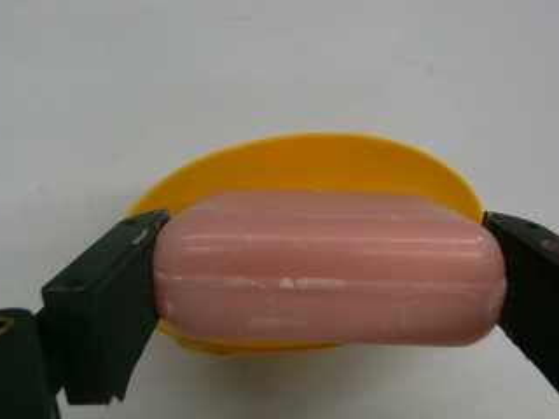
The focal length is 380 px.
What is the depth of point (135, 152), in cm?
20.0
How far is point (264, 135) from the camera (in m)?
0.212
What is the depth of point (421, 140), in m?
0.219
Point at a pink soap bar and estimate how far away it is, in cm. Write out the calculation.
Pixel: (287, 266)
Edge pixels: (154, 262), (503, 272)
Size in pixels = √((503 − 154)² + (272 − 262)²) = 349 px
Actual size ≈ 7.1 cm
Depth = focal length × actual size / size in pixels = 380 × 7.1 / 349 = 7.7 cm
